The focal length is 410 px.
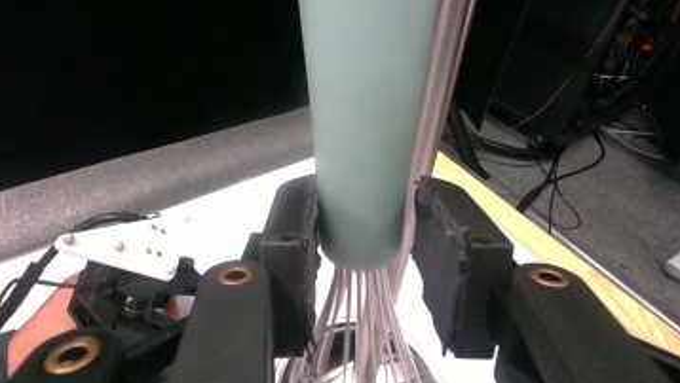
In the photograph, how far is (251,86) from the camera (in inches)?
55.85

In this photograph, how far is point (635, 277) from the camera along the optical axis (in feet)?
4.079

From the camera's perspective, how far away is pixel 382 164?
3.32 inches

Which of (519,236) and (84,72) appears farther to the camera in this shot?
(84,72)

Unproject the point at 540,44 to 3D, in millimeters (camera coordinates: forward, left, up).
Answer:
(1384, -663, 487)

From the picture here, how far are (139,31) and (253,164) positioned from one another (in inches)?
21.09

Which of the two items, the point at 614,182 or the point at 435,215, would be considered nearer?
the point at 435,215

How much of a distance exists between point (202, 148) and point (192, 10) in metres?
0.492

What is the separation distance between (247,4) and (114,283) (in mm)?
1161

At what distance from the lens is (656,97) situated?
173.1cm

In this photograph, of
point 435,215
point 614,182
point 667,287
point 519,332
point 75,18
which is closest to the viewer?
point 519,332

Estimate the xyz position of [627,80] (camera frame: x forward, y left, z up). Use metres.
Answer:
(1.618, -1.107, 0.428)

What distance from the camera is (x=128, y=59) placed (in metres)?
1.149

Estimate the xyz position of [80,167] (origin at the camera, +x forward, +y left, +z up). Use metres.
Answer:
(1.259, 0.811, 0.074)

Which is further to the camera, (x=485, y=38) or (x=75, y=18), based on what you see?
(x=485, y=38)

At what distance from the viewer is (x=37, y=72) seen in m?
1.042

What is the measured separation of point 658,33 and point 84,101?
6.739 ft

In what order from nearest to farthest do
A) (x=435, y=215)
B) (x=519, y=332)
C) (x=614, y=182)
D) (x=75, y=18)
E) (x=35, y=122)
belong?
(x=519, y=332), (x=435, y=215), (x=75, y=18), (x=35, y=122), (x=614, y=182)

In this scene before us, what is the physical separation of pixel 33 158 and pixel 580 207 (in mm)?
1750

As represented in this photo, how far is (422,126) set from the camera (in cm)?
14.4

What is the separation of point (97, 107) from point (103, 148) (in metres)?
0.145

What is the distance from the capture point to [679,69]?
1618 millimetres

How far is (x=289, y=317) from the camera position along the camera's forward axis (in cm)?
7.9
